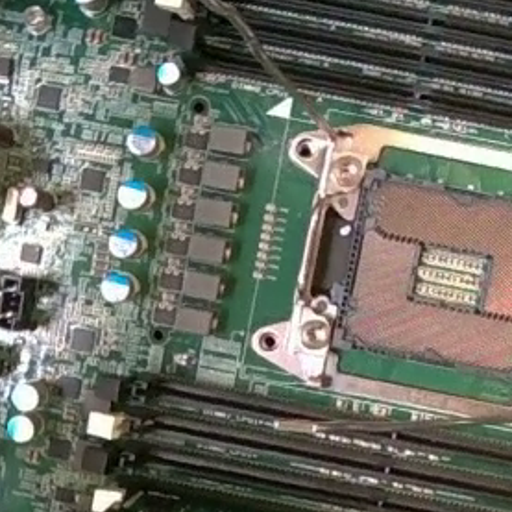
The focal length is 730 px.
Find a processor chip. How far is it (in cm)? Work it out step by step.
Position in the image: (455, 267)
Opposite edges: (435, 364), (467, 193)
Size in the image = √((467 - 435)² + (364 - 193)²) = 174 px
Actual size ≈ 4.9 cm
Depth = focal length × actual size / size in the image = 730 × 4.9 / 174 = 20.6 cm
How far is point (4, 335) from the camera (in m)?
0.214
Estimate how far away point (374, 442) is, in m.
0.213
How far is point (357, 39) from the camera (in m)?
0.202
